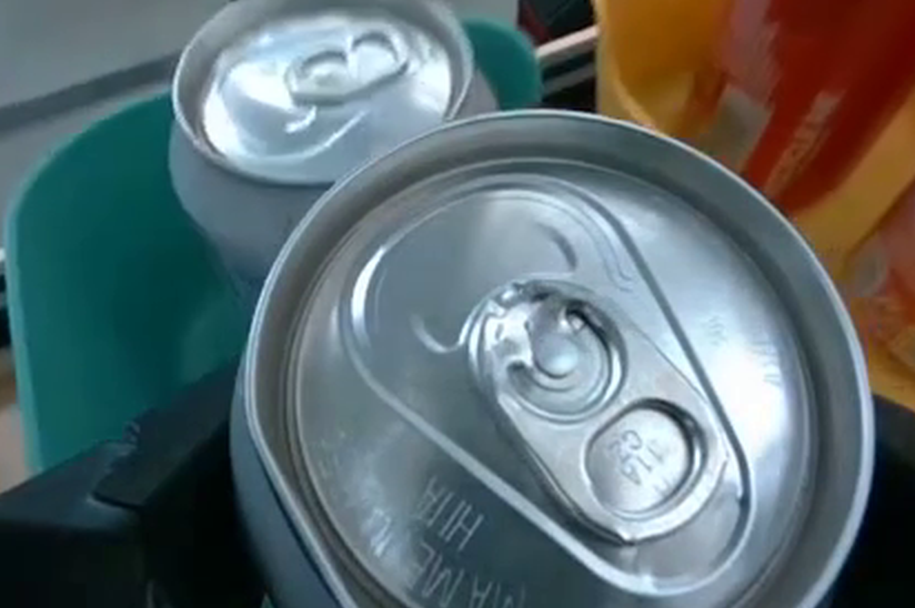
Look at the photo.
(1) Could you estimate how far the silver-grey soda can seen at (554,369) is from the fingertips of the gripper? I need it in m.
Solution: 0.04 m.
